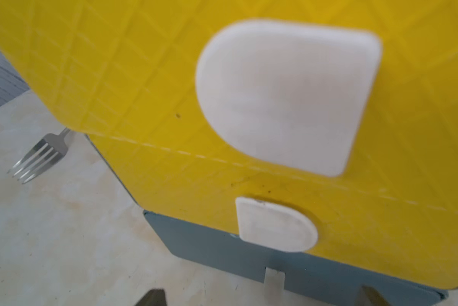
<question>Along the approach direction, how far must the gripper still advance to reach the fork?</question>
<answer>About 19.4 centimetres along the axis.</answer>
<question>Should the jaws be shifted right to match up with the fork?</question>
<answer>no</answer>
